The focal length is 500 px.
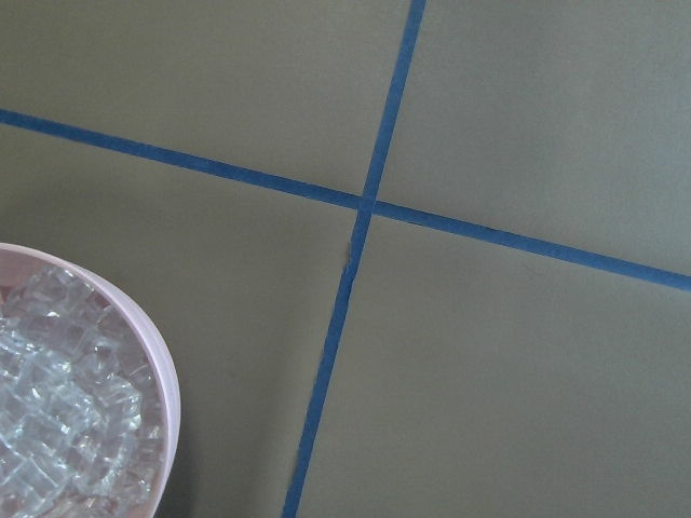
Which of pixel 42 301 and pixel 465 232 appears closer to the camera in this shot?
pixel 42 301

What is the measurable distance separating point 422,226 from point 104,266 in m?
0.229

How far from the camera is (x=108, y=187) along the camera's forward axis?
1.172 ft

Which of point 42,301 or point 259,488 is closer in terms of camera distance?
point 42,301

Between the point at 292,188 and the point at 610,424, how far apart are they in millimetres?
280

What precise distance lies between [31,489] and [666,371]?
0.419 meters

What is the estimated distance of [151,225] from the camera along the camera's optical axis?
356mm

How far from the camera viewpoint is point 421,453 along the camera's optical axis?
1.156ft

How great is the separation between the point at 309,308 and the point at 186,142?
5.79 inches

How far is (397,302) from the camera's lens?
0.353 m

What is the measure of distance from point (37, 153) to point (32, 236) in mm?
60

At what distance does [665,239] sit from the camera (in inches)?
13.80

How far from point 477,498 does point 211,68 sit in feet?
1.177

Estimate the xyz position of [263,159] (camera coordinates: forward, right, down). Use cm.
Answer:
(35.6, -5.9, -7.0)

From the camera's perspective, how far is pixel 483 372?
1.155ft

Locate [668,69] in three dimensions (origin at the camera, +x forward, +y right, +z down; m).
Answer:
(0.351, 0.228, -0.133)

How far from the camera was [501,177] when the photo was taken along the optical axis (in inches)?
13.89

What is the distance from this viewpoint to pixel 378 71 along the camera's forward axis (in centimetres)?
35.5

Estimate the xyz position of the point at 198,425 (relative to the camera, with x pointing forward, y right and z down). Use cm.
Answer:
(35.4, -10.6, 12.0)

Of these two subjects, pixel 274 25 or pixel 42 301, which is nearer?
pixel 42 301

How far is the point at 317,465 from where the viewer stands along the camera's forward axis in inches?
13.90
